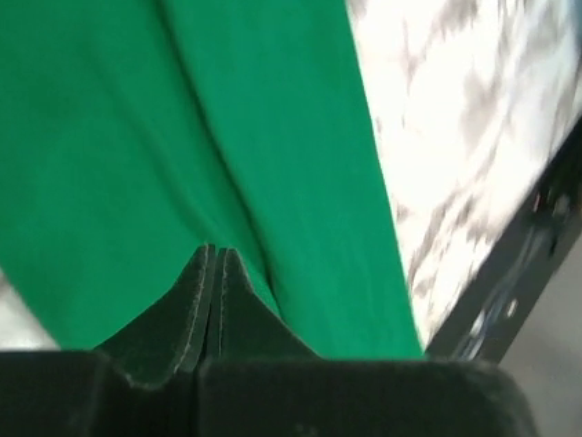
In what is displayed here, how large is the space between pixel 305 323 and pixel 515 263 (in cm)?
26.6

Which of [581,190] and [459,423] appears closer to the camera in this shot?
[459,423]

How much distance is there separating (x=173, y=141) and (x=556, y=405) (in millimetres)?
642

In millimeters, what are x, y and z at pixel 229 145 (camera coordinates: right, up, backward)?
(-27, 32, -235)

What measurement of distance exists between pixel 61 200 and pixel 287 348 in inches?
5.85

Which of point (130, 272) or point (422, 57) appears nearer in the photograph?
point (130, 272)

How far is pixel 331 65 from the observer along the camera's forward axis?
0.268 meters

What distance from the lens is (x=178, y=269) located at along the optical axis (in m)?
0.242

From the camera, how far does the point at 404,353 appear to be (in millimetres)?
398

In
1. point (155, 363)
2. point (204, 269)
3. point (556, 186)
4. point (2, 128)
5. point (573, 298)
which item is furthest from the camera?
point (573, 298)

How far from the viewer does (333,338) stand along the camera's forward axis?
0.333 m

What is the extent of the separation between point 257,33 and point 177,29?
0.042 metres

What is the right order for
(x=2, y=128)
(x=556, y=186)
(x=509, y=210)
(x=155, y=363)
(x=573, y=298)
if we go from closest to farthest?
(x=155, y=363) → (x=2, y=128) → (x=509, y=210) → (x=556, y=186) → (x=573, y=298)

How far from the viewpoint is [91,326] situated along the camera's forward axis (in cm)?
22.3

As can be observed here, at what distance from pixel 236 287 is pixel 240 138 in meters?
0.138

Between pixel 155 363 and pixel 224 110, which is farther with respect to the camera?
pixel 224 110

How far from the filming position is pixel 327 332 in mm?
328

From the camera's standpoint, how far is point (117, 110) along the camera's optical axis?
0.662ft

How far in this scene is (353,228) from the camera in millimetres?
320

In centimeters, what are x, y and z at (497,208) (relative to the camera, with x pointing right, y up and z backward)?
(16.3, 0.8, -44.6)

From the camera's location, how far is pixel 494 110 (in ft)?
1.315

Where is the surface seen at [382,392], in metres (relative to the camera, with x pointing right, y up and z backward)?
(0.005, -0.010, -0.033)

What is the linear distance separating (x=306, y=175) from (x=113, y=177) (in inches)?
4.09
